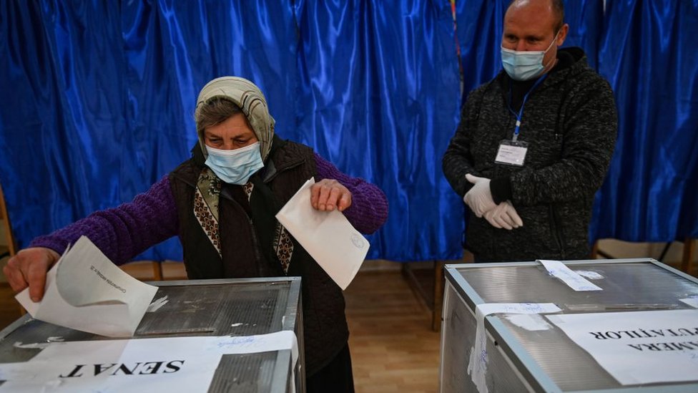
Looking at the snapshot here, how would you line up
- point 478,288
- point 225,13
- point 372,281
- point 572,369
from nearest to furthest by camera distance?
point 572,369 < point 478,288 < point 225,13 < point 372,281

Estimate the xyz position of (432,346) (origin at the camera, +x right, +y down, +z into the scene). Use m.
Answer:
(0.45, 0.81, 2.14)

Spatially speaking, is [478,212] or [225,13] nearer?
[478,212]

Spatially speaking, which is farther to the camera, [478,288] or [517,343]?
[478,288]

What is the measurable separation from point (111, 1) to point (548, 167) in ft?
7.25

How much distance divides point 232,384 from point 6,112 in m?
2.37

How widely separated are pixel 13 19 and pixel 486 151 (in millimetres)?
2388

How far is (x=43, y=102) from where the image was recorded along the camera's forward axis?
2.12m

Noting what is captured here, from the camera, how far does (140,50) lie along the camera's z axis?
210 cm

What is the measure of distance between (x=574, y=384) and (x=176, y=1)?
2286 millimetres

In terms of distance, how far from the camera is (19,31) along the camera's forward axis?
2053 mm

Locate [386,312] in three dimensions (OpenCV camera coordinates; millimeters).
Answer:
(236, 730, 2512)

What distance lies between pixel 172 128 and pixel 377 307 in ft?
5.33

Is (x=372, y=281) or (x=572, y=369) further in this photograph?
(x=372, y=281)

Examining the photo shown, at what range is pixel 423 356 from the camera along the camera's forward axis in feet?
6.73

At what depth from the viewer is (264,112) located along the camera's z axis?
1019 millimetres

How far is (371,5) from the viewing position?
2.09m

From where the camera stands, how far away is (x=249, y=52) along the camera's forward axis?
83.4 inches

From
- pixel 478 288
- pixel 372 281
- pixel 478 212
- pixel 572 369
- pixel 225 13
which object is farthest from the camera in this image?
pixel 372 281

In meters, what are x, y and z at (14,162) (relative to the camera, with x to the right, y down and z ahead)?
(-1.81, -0.19, 2.16)

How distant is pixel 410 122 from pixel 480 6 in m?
0.69

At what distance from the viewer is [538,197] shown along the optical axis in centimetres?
120

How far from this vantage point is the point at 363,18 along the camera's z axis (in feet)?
6.95
